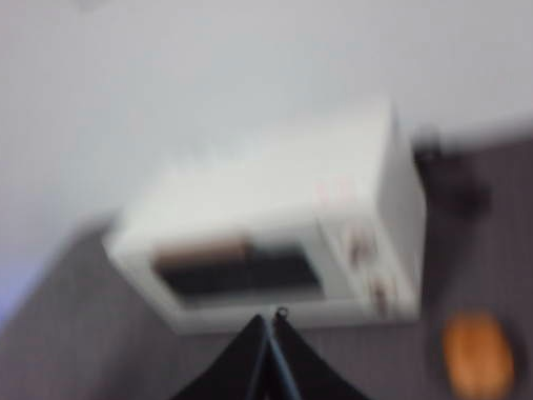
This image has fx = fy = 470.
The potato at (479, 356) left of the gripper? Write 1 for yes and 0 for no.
0
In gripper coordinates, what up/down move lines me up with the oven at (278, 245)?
Down by 12.9 cm
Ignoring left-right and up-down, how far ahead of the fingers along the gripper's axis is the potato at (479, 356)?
Approx. 28.0 cm
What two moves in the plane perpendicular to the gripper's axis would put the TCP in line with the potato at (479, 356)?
Right by 20.8 cm and down by 21.1 cm
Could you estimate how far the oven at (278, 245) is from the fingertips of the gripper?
Approx. 39.1 cm
